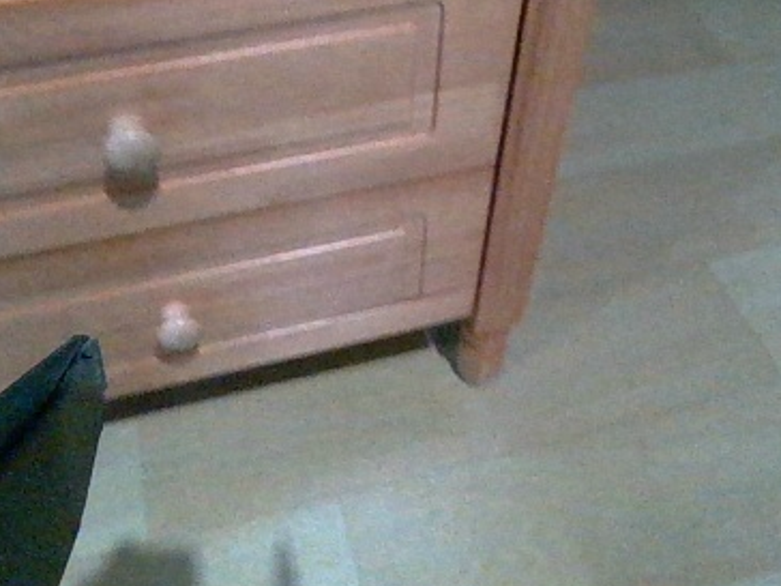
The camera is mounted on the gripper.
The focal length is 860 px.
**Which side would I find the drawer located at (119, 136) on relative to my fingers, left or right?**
left

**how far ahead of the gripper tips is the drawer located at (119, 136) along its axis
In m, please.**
0.259

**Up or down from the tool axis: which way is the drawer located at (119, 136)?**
down

